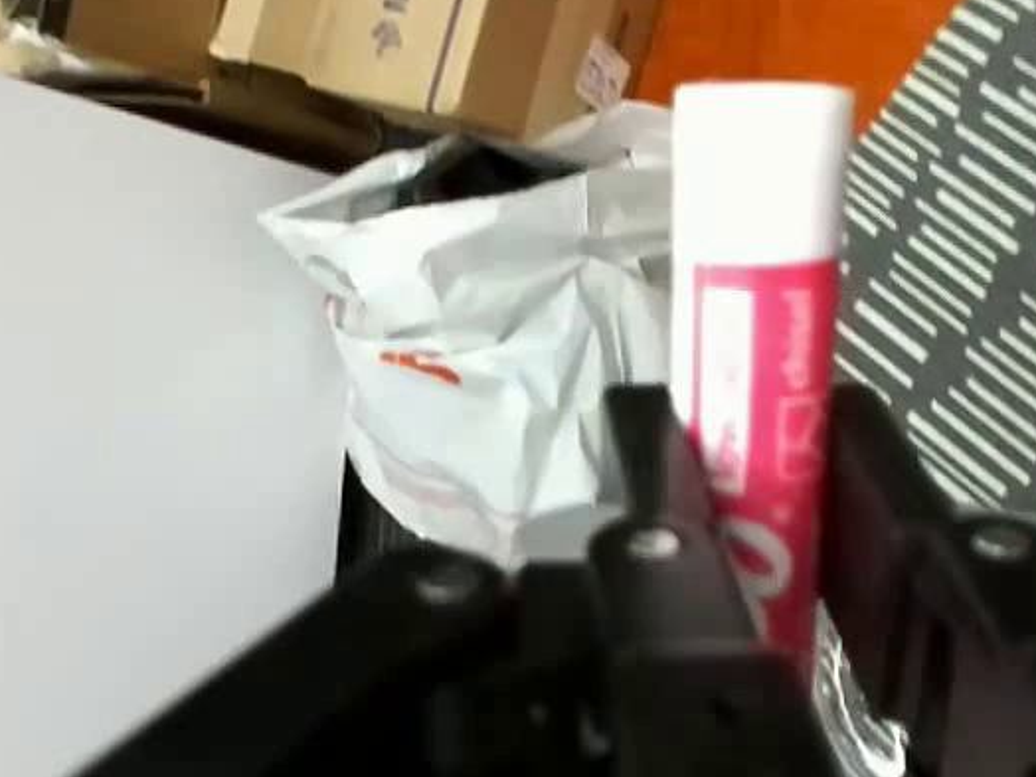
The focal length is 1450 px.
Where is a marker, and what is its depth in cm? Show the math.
Location: (754, 337)
Opposite edges: (670, 380), (828, 381)
Apparent size = √((828 - 670)² + (381 - 380)²) = 158 px
Physical size ≈ 1.6 cm
Depth = focal length × physical size / apparent size = 1450 × 1.6 / 158 = 14.7 cm
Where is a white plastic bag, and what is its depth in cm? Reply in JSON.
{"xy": [485, 337], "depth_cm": 90.7}
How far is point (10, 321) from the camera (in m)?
0.873
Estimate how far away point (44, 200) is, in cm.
89.2
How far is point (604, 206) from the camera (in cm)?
89.1
